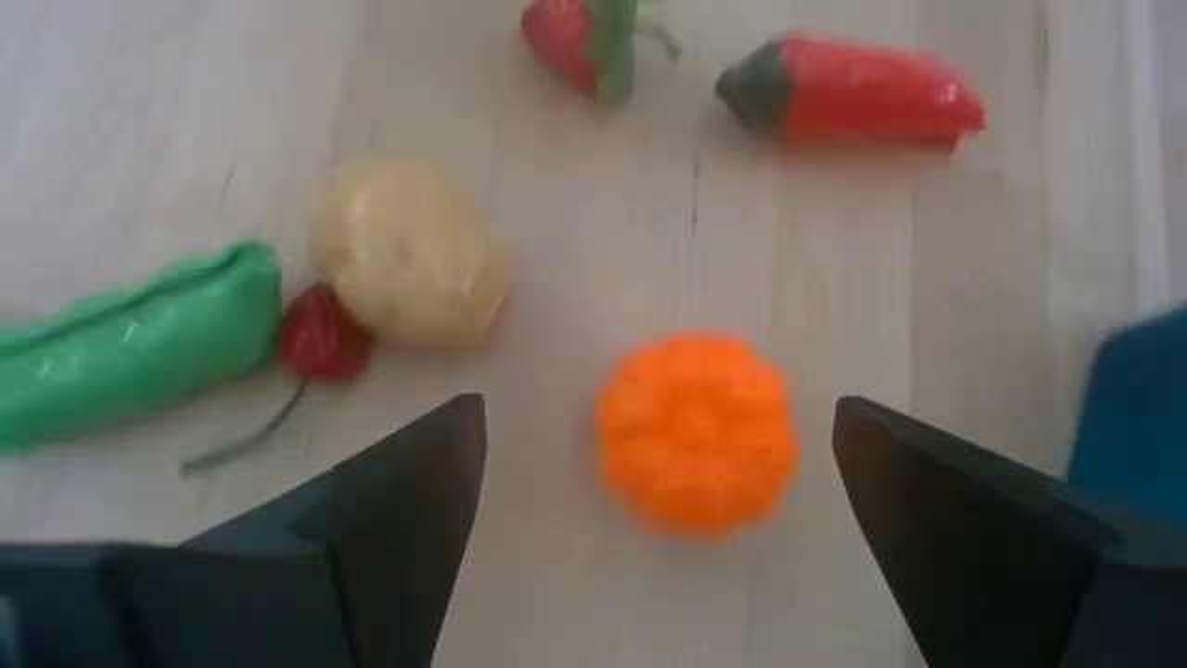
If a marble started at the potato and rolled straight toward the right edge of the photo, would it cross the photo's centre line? yes
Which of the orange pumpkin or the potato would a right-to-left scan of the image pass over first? the orange pumpkin
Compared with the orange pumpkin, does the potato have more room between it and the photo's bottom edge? yes
